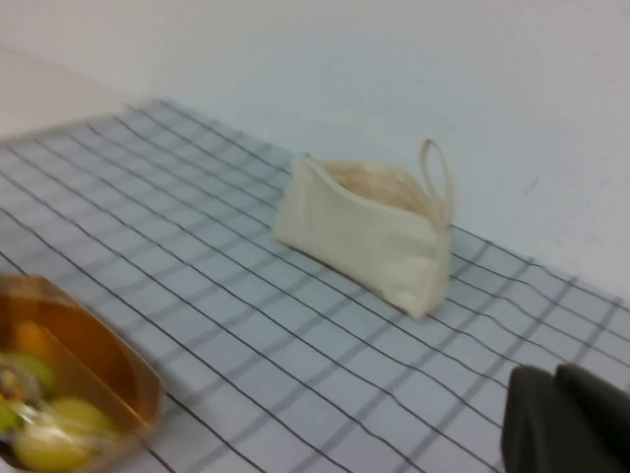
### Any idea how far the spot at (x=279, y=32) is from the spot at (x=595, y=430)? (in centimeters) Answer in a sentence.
Taking depth into account, the spot at (x=279, y=32) and the spot at (x=595, y=430) are 76 cm apart.

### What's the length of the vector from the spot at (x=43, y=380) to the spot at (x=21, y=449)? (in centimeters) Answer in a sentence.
The distance separating the spot at (x=43, y=380) and the spot at (x=21, y=449) is roughly 6 cm.

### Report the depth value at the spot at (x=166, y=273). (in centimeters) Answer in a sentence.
From where the picture was taken, the spot at (x=166, y=273) is about 59 cm away.

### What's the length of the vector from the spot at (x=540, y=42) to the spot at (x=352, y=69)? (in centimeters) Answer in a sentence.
Taking depth into account, the spot at (x=540, y=42) and the spot at (x=352, y=69) are 23 cm apart.

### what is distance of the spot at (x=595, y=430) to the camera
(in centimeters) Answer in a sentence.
The image puts the spot at (x=595, y=430) at a depth of 9 cm.

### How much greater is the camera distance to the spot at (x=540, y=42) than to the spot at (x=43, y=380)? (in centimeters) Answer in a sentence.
How much farther the spot at (x=540, y=42) is than the spot at (x=43, y=380) from the camera: 19 cm.

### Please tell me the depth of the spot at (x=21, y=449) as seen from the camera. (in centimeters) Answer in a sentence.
Relative to the camera, the spot at (x=21, y=449) sits at a depth of 35 cm.

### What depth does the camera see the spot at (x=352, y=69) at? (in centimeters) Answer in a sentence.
The image puts the spot at (x=352, y=69) at a depth of 74 cm.

